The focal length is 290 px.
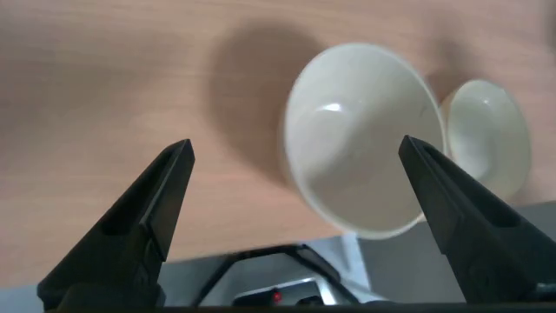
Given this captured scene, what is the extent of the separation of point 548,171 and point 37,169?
548mm

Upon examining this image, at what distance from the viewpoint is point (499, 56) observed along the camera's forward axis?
1.163 ft

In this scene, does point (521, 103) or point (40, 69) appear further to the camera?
point (521, 103)

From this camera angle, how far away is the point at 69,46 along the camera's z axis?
0.189 meters

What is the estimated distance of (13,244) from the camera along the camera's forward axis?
16.8 centimetres

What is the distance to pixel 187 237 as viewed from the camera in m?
0.203

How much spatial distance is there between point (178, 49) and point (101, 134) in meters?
0.083

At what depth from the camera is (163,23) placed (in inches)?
8.35

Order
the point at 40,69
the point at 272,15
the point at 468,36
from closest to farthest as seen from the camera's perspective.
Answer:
the point at 40,69, the point at 272,15, the point at 468,36

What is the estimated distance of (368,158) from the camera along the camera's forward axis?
24.7 cm

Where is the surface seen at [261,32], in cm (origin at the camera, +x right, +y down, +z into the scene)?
(-1.2, -10.8, 24.0)

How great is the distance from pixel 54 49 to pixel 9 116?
5.1cm

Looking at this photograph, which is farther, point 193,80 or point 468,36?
point 468,36

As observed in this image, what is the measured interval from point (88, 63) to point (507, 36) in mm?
479

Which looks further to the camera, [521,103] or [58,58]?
[521,103]

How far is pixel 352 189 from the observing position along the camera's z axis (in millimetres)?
240

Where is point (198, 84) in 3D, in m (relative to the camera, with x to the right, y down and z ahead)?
(-0.060, -0.057, 0.217)

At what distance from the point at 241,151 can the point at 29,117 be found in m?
0.139

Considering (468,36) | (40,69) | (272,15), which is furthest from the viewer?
(468,36)

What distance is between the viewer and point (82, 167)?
18.4cm

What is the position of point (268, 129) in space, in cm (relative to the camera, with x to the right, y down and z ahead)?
(-0.6, -2.5, 23.4)

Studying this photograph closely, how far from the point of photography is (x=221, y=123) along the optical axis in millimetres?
220

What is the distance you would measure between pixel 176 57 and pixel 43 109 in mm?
93
